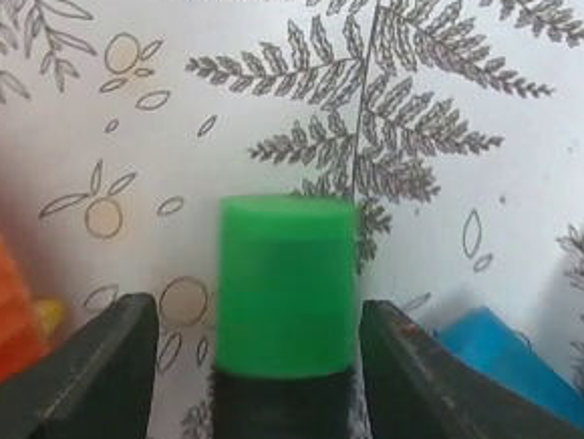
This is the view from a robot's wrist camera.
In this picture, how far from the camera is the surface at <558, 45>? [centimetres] 14.8 centimetres.
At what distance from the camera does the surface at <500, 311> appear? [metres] 0.160 metres.
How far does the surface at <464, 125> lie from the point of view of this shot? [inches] 6.0 inches.
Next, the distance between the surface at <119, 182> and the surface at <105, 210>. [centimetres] 0.7 centimetres.
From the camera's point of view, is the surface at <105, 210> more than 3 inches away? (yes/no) Yes.
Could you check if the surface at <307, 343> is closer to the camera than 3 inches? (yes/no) No.
